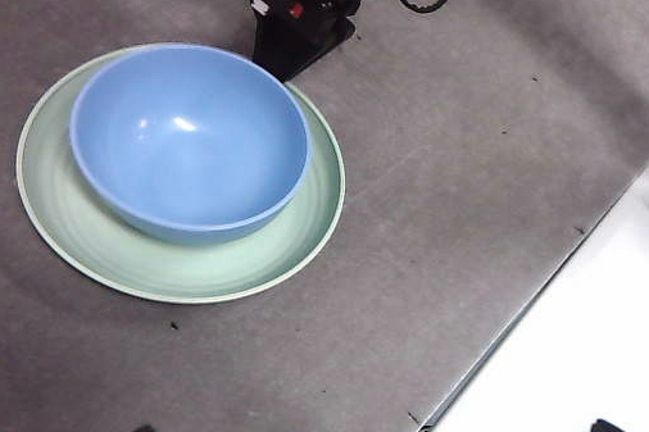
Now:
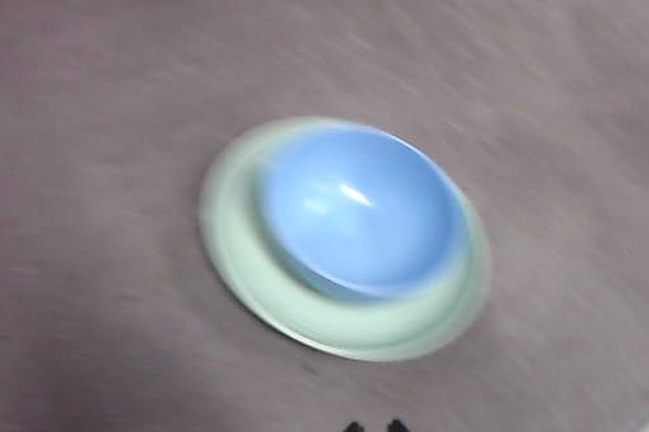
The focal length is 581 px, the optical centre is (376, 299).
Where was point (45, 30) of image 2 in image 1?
out of view
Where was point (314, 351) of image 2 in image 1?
[175, 307]
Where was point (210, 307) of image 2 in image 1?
[45, 282]
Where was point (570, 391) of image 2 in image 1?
[452, 292]
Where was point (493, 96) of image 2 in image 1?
out of view
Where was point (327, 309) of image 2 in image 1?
[180, 259]
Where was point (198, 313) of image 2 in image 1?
[31, 292]
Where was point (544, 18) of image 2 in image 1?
out of view
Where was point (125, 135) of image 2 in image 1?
out of view
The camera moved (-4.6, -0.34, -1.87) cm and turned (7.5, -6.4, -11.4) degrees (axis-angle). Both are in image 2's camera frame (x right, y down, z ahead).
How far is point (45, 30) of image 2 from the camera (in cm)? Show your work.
Same point in image 1: out of view, so can't triangulate
Depth ~ 46.5 cm
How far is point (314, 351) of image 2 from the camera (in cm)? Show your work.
Same point in image 1: (175, 307)
Lens distortion: small
With the camera's turn undone = (175, 307) rotated by (-7.5, 6.4, 11.4) degrees = (239, 349)
Shift in x = 239 - 314 = -75 px
Pixels from centre = 239 - 376 = -137 px
Depth = (focal length * move right - pixels from centre * move ahead) / shift = (581 * (-4.6) - (-137) * (-1.87)) / (-75) = (-2672.6 - 256.19) / (-75) = -2928.79 / (-75) = 39.1 cm
